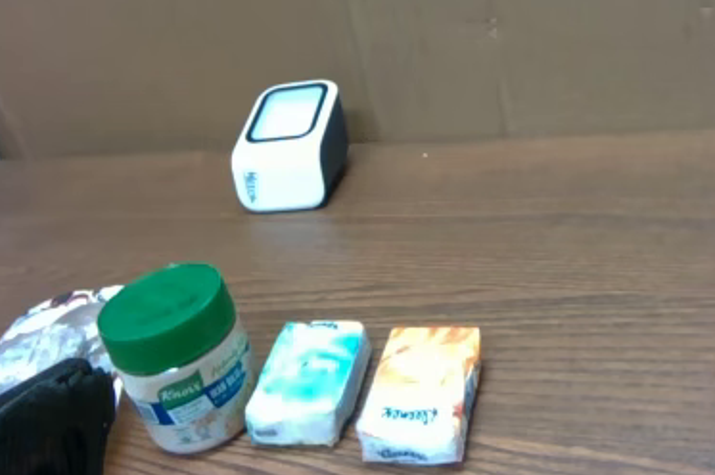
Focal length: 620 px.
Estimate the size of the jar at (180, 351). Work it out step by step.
True span ~ 9.9 cm
Endpoints: (145, 276), (224, 442)
Span in the image = sqrt((224 - 145)**2 + (442 - 276)**2) = 184 px
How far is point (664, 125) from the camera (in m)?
0.589
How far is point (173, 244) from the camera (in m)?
0.567
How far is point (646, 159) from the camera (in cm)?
54.2
